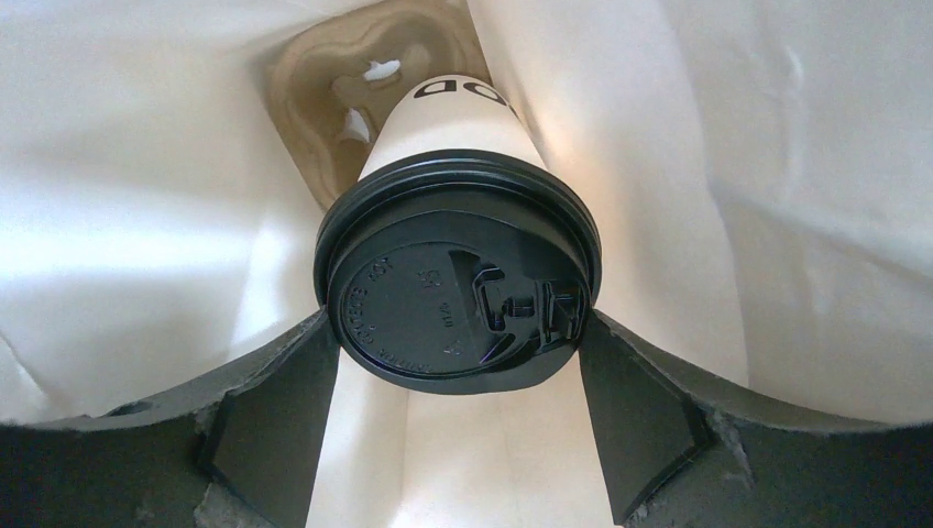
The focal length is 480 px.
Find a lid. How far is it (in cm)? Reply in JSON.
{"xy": [458, 255], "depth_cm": 12.6}
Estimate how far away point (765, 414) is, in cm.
7.0
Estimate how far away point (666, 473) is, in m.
0.085
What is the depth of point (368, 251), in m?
0.125
